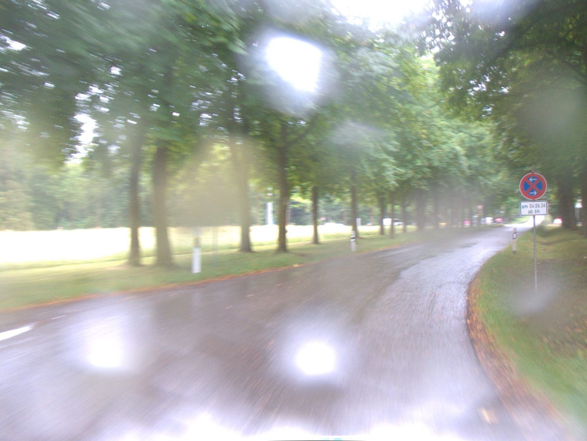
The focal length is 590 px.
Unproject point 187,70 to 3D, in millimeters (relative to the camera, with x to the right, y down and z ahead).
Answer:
(-2515, -3395, 14126)

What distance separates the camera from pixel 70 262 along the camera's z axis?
1136 inches

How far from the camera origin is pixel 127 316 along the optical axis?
28.7 feet

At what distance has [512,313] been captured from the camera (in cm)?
949

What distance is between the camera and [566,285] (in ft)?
49.3

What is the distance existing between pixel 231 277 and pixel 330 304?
539 cm

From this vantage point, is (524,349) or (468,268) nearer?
(524,349)

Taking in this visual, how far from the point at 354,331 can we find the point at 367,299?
2.90 meters

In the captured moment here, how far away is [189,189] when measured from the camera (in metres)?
36.1

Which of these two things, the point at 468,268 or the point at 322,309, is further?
the point at 468,268

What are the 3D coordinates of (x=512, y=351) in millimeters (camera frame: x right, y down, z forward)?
(2564, 1456, 6859)

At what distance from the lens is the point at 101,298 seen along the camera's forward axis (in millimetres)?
11172

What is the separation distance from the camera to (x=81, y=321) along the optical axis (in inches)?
330

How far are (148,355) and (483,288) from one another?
824 cm

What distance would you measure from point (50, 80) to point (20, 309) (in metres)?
7.94

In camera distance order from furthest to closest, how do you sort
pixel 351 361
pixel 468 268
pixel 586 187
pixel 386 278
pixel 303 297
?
pixel 586 187, pixel 468 268, pixel 386 278, pixel 303 297, pixel 351 361

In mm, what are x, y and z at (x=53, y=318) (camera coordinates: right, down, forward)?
(-3577, 1391, 8960)

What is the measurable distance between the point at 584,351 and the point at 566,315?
305cm

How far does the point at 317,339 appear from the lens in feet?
24.2

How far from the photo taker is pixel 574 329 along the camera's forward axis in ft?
31.4

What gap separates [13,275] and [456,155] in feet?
121

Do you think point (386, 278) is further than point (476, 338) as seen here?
Yes

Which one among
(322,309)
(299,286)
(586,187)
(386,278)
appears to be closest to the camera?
(322,309)
